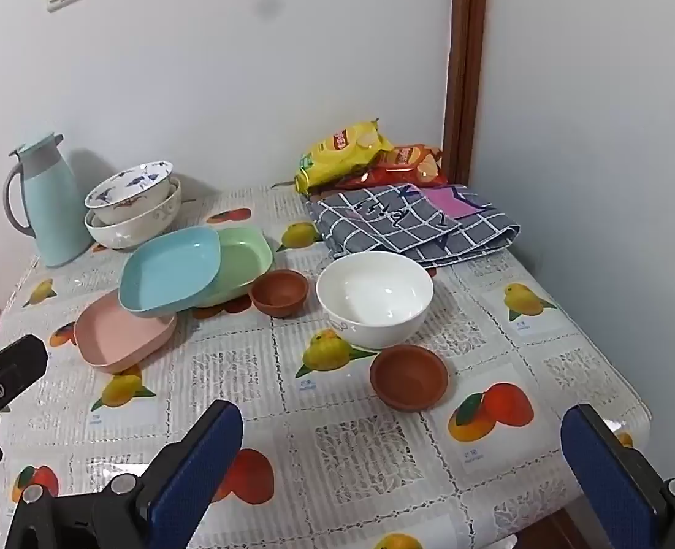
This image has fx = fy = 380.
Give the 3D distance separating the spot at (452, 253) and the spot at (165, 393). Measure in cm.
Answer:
About 40.3 centimetres.
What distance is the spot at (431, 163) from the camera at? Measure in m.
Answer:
Approximately 0.638 metres.
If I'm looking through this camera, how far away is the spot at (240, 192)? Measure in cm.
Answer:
75.0 centimetres or so.
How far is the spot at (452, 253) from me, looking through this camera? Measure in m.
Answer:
I'd say 0.500 metres.
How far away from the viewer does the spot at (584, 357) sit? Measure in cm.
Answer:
35.1 centimetres, roughly.
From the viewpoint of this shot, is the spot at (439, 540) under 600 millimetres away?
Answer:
yes
